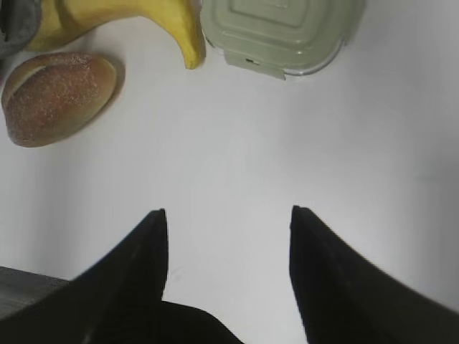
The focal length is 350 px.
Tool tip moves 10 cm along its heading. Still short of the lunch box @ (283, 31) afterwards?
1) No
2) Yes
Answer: 2) Yes
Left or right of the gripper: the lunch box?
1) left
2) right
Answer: 2) right
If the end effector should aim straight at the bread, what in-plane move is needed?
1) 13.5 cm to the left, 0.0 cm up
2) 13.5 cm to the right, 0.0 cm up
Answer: 1) 13.5 cm to the left, 0.0 cm up
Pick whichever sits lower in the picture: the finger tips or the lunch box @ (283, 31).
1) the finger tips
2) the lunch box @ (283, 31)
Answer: 1) the finger tips
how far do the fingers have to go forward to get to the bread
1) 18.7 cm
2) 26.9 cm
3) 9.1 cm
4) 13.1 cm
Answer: 1) 18.7 cm
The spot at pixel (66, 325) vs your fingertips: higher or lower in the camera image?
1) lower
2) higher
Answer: 1) lower
